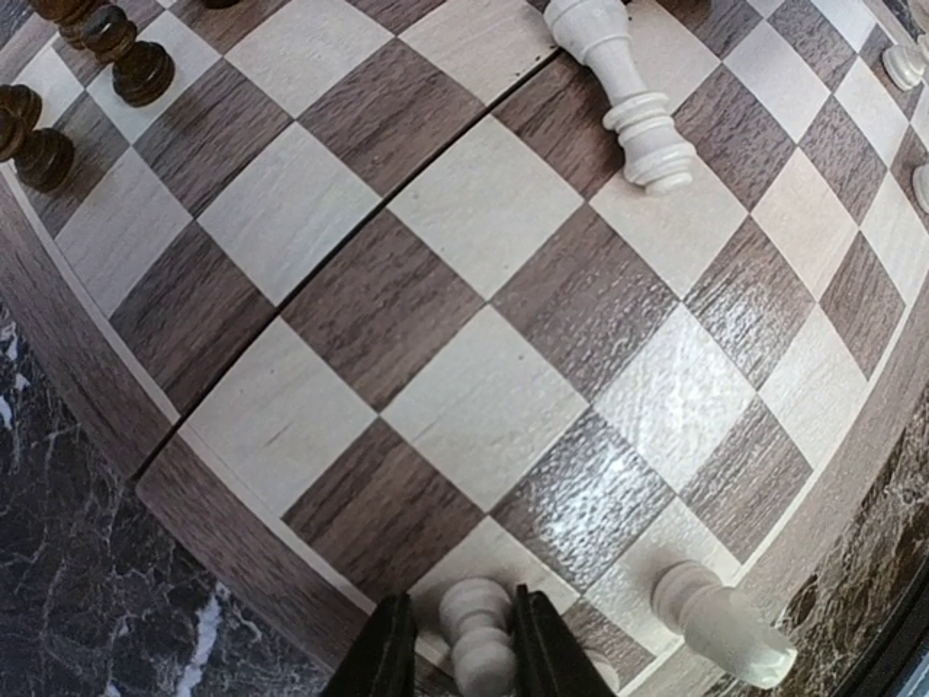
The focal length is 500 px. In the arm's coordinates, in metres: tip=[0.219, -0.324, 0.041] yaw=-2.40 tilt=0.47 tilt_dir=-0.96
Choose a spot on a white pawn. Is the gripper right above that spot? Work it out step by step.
White pawn: pixel (475, 620)
Spot straight below the gripper: (463, 615)
Error right in the image ≈ 0.001 m
Error up in the image ≈ 0.003 m
Image right, in the arm's axes = (cos(yaw), sin(yaw)) = (cos(-2.40), sin(-2.40)) = (-0.737, -0.675)
Image up, in the arm's axes = (-sin(yaw), cos(yaw)) = (0.675, -0.737)
Move = error right × image right + error up × image up = 0.001 × (-0.737, -0.675) + 0.003 × (0.675, -0.737) = (0.001, -0.003) m
Goal = tip + move = (0.219, -0.324) + (0.001, -0.003) = (0.220, -0.327) m
Distance to move = √(0.001² + (-0.003)²) = 0.003 m
Lined up (within 0.02 m)? 0.003 < 0.02, so yes
